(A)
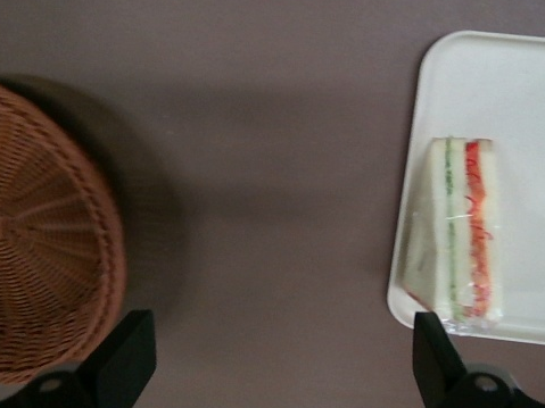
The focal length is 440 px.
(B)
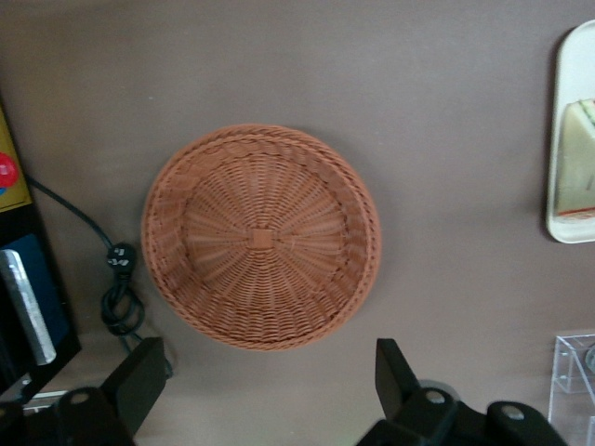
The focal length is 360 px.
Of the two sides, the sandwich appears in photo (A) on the right.
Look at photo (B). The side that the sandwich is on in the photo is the right.
